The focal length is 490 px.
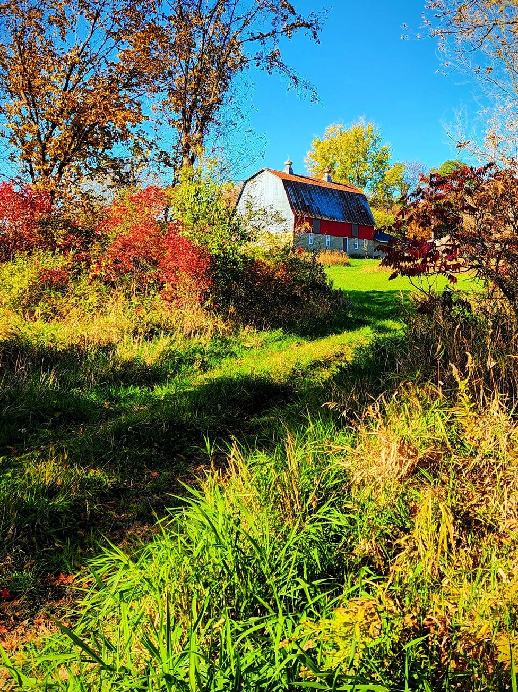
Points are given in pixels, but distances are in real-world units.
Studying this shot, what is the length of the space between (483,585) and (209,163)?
1171 centimetres

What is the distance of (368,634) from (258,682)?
516 millimetres

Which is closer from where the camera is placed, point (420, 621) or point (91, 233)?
point (420, 621)

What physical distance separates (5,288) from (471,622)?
27.3 feet

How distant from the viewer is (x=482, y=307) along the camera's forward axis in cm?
643

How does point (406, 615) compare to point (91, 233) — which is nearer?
point (406, 615)

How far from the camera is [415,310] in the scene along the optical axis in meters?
6.94

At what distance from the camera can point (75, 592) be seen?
10.2 ft

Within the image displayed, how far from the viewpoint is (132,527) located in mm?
3848

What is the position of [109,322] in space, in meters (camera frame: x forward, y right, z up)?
(8.38, -2.60, 0.41)

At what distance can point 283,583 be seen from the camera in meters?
2.52

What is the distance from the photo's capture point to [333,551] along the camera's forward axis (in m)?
2.80

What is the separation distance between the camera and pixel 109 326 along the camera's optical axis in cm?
824

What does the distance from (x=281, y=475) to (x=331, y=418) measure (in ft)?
4.94

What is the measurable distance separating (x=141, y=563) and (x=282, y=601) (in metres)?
0.81

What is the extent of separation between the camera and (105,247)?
11.7 metres

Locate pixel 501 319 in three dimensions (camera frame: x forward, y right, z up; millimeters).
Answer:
(5832, 2834, 310)

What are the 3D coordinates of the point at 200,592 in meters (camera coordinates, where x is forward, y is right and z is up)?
(2.33, -0.28, -1.20)

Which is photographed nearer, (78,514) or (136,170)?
(78,514)

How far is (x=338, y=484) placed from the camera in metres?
3.46

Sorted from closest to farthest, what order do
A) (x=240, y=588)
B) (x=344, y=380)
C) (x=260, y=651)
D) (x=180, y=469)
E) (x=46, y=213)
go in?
(x=260, y=651) → (x=240, y=588) → (x=180, y=469) → (x=344, y=380) → (x=46, y=213)

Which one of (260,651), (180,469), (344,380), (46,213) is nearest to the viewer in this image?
(260,651)

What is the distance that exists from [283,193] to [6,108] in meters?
26.8
